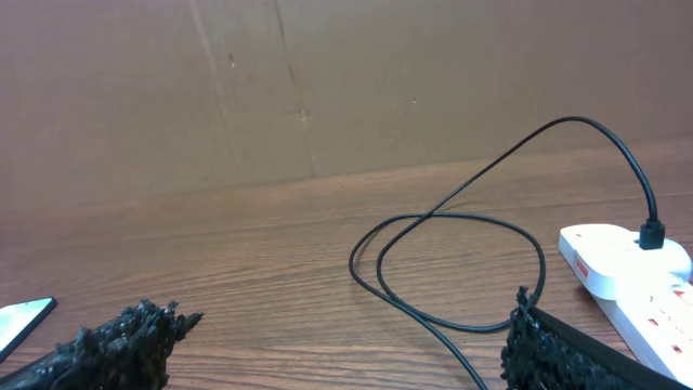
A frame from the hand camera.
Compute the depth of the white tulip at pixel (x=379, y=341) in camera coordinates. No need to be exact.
Not visible
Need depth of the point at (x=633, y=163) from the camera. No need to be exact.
Around 27 centimetres
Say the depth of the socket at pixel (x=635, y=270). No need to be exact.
Around 26 centimetres
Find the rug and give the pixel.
Not in this picture
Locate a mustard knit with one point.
No mustard knit in this image
